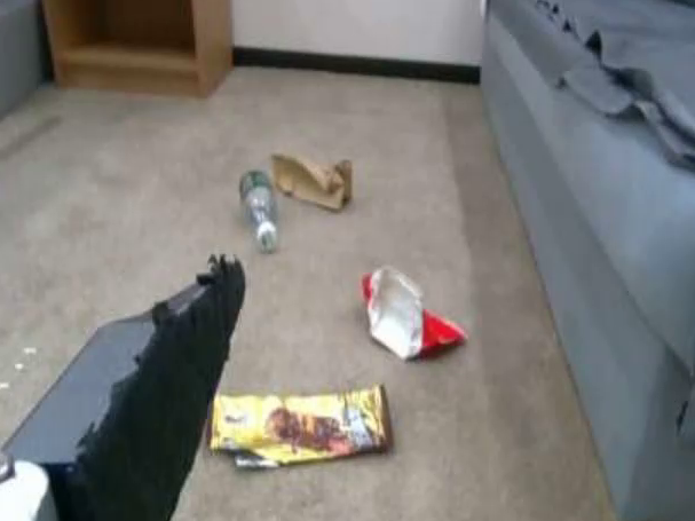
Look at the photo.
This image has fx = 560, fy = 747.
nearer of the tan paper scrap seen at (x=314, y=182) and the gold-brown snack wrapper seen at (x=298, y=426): gold-brown snack wrapper
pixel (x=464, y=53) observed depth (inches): 72.2
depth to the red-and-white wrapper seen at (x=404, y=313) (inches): 30.7
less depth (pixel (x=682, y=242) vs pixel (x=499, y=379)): pixel (x=682, y=242)
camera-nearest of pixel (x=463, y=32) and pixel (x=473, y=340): pixel (x=473, y=340)
